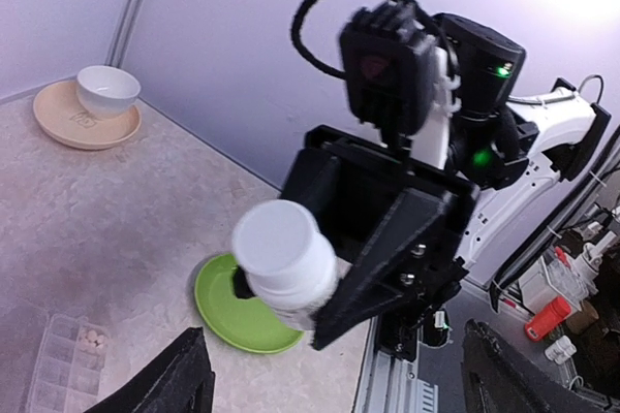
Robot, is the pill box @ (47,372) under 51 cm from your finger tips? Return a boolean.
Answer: true
